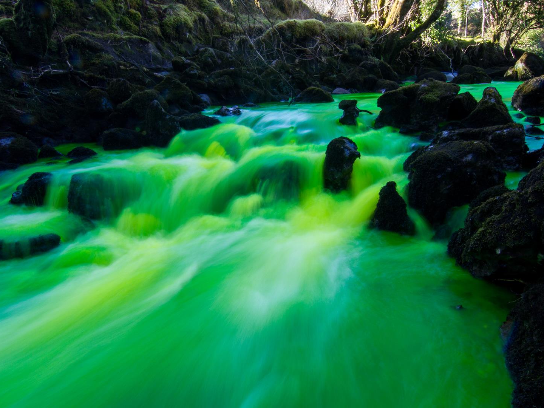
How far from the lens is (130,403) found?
224 centimetres

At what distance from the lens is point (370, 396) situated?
7.01 feet

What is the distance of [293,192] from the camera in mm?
5634

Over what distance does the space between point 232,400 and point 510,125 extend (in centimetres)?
563

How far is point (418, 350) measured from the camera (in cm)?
241

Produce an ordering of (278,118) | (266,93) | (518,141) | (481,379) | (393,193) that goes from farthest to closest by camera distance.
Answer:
1. (266,93)
2. (278,118)
3. (518,141)
4. (393,193)
5. (481,379)

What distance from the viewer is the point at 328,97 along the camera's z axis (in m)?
12.6

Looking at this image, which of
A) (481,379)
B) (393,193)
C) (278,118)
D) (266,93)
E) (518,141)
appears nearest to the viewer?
(481,379)

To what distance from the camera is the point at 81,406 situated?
7.34 feet

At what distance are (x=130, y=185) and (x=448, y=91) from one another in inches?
278

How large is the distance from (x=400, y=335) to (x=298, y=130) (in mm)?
6373

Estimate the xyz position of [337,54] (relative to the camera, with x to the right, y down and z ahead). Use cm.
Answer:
(305, -690, 1505)

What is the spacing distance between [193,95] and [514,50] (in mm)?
26985

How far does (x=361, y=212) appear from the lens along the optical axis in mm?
4766

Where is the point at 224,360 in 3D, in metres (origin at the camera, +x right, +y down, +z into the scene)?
(-0.37, 1.23, 2.56)

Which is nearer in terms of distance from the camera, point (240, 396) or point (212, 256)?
point (240, 396)

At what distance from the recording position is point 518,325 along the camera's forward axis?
225 cm

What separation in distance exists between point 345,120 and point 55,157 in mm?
7167

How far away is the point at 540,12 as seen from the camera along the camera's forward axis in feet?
67.0

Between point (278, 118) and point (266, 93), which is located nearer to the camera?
point (278, 118)

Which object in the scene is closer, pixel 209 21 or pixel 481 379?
pixel 481 379

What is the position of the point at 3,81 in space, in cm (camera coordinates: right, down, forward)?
(-703, -321, 848)

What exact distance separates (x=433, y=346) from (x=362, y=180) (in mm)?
3433
